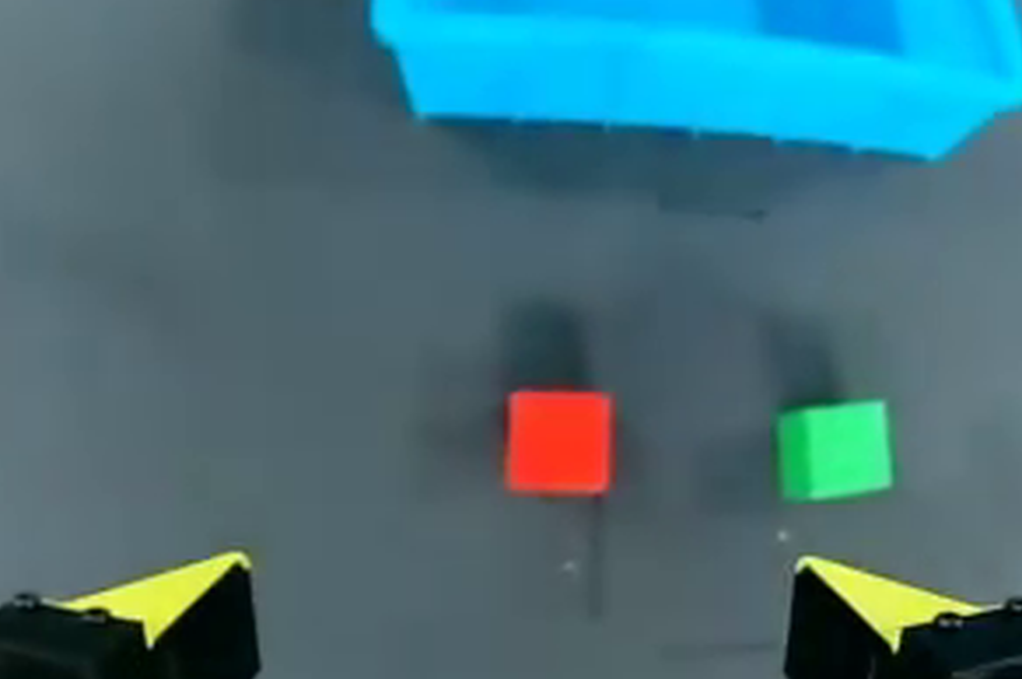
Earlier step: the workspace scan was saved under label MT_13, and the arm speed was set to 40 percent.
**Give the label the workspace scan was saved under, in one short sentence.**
The workspace scan was saved under label MT_13.

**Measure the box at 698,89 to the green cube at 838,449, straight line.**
13.0cm

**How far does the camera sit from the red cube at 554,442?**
22.5cm

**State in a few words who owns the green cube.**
Can't tell from the photo.

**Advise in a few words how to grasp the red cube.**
Grip opposite sides, gently and squarely.

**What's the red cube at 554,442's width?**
3.4cm

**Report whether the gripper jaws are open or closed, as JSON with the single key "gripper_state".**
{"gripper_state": "open"}

